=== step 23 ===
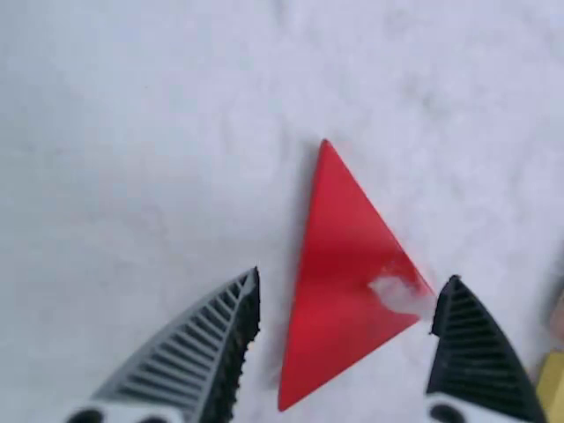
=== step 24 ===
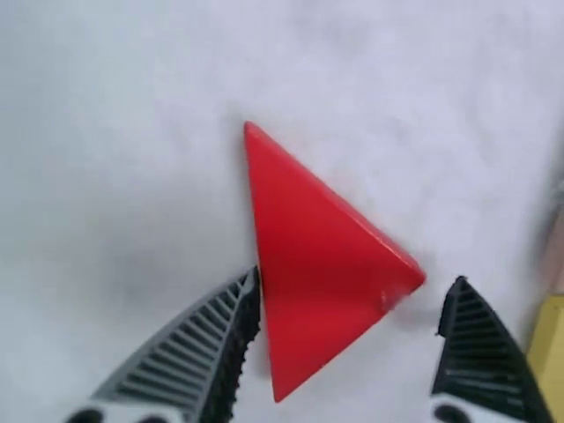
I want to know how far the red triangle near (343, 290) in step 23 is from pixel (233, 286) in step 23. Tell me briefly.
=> Around 4.0 cm.
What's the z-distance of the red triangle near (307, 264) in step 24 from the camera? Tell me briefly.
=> Roughly 11.7 cm.
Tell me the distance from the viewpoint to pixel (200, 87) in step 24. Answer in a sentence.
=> It's roughly 10.7 cm from the lens.
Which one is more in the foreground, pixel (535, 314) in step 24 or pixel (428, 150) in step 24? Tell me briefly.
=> Pixel (428, 150) in step 24, by the look of it.
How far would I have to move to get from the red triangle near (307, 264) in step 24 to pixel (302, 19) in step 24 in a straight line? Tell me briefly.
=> Roughly 6.6 cm.
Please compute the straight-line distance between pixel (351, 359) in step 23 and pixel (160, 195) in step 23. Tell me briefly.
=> 8.6 cm or so.
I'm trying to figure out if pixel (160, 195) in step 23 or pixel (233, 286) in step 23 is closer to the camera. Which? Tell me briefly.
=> Pixel (233, 286) in step 23.
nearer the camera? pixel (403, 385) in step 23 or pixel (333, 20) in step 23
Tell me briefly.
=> Pixel (333, 20) in step 23, by the look of it.
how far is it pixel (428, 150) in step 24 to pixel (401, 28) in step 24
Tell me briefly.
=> Just about 3.3 cm.
